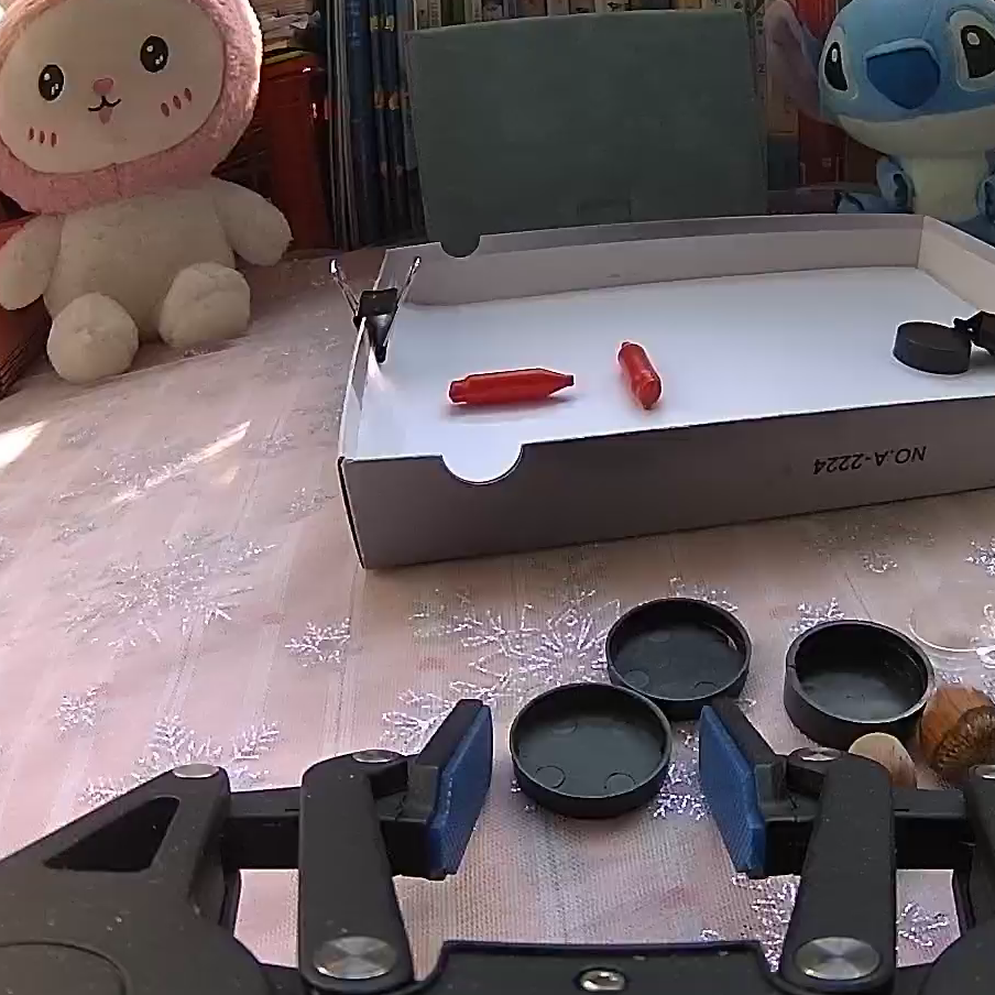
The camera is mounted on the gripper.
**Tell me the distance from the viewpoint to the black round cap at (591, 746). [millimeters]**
168 mm

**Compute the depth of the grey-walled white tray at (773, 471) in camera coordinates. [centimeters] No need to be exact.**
23 cm

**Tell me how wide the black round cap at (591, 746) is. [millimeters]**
34 mm

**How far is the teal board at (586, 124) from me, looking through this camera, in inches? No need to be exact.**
18 in

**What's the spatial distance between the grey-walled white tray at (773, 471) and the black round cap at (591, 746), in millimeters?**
98 mm

